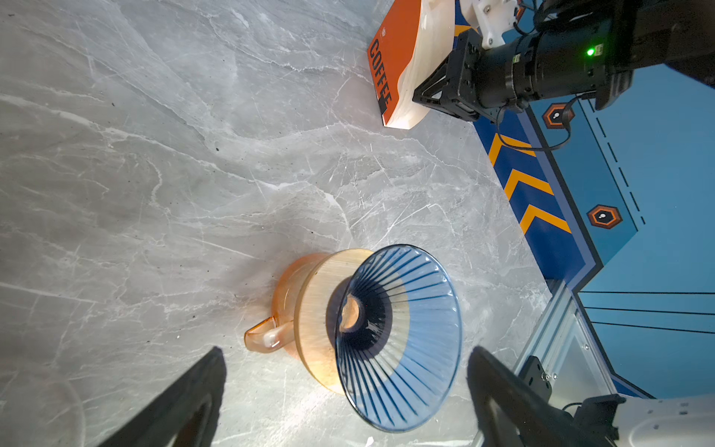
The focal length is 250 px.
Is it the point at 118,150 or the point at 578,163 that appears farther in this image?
the point at 578,163

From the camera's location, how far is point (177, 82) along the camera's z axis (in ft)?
0.85

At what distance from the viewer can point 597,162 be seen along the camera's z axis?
17.66 inches

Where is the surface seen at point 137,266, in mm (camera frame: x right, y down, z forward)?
(-180, 38, 214)

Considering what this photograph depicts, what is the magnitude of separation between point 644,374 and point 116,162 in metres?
0.94

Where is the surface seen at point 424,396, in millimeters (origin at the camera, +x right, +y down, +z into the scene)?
(47, 104, 157)

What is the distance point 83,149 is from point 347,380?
273 millimetres

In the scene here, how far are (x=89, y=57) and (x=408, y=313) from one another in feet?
1.15

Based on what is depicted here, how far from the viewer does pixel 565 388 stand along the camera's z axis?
482 millimetres

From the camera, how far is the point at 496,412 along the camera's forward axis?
0.08m

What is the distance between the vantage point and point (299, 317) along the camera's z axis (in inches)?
6.79

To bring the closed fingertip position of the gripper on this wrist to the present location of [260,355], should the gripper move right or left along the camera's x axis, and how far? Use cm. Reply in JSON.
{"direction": "left", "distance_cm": 8.5}

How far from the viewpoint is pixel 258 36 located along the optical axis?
1.032 ft

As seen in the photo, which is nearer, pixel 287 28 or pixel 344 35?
pixel 287 28

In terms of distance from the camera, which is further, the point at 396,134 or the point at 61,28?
the point at 396,134

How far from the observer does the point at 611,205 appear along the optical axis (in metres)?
0.46

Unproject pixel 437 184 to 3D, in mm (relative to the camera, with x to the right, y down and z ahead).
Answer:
(149, -53, 422)

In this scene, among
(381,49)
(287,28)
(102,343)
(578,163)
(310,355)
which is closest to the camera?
(310,355)

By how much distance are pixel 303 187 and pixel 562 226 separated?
21.90 inches

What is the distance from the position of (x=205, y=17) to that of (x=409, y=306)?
362mm

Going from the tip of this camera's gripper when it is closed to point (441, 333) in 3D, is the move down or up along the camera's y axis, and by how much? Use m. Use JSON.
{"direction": "down", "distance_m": 0.025}

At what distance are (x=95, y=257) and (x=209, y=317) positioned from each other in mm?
99

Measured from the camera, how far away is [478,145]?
0.51 metres

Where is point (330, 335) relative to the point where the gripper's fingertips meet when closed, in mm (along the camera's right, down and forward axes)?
(-12, 27, 86)

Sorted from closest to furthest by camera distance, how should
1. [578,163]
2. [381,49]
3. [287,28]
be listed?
1. [287,28]
2. [381,49]
3. [578,163]

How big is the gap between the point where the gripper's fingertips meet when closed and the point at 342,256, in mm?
104

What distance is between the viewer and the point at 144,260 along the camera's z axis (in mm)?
217
